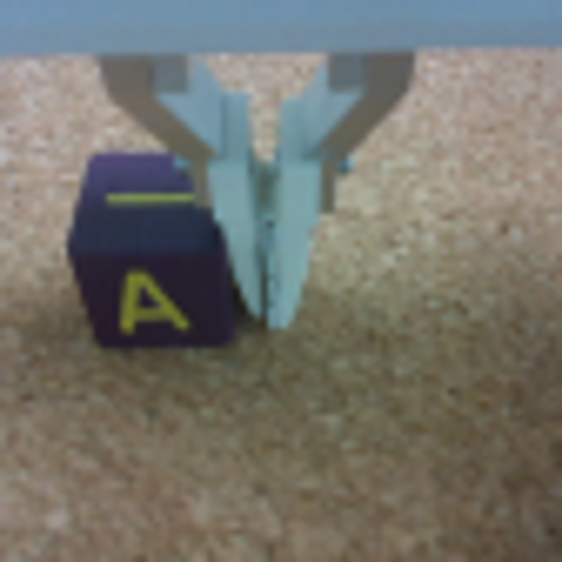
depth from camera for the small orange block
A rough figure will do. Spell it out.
Not visible.
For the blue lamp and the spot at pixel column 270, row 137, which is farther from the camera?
Not in the image.
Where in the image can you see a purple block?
column 150, row 264
